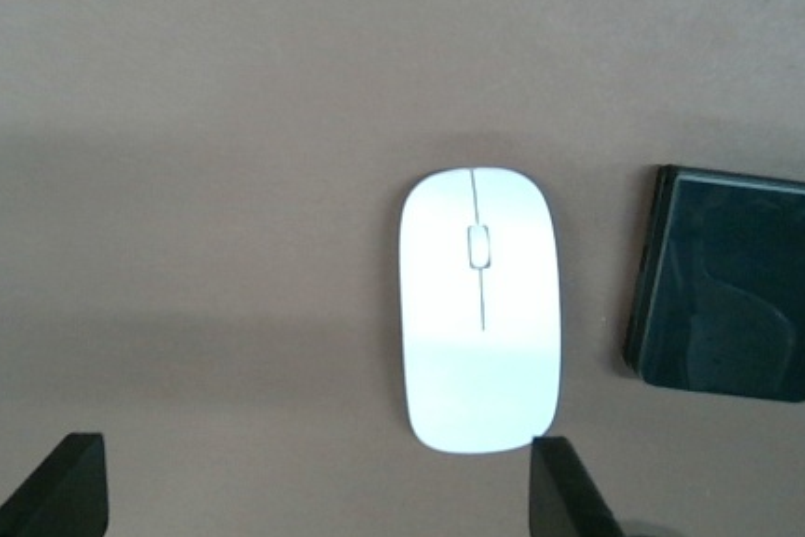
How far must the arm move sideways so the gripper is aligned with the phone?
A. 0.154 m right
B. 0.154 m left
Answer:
A
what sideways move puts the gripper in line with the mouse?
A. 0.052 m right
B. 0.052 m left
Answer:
A
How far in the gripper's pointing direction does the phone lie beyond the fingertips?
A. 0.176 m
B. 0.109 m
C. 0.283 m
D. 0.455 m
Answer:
B
